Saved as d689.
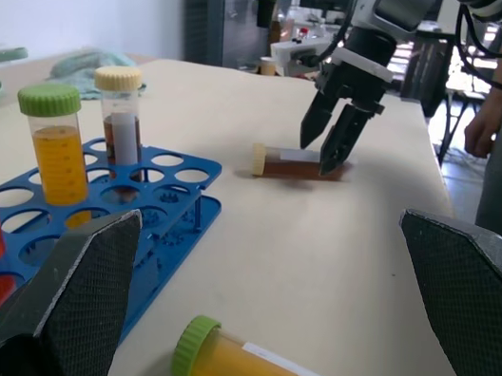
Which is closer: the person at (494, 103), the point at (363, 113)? The closer one is the point at (363, 113).
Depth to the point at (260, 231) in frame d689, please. Close to 31.3cm.
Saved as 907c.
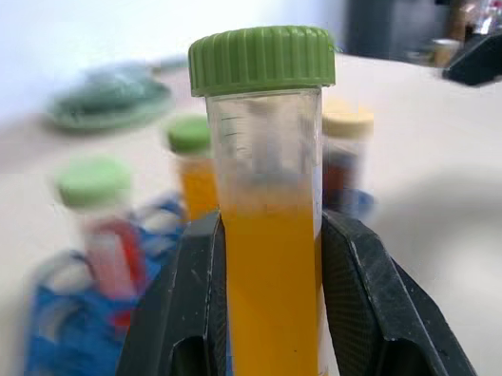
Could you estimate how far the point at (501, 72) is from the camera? 21.6cm from the camera.
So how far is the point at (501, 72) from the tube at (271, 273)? Around 20.8cm.
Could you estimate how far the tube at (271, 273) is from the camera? Estimated at 8.6cm.
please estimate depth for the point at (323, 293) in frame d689 Somewhere near 25.6cm.
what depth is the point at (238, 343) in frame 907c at Looks like 9.8cm.
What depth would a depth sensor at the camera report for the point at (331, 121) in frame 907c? I'd estimate 22.7cm.
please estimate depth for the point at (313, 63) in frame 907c Roughly 7.5cm.
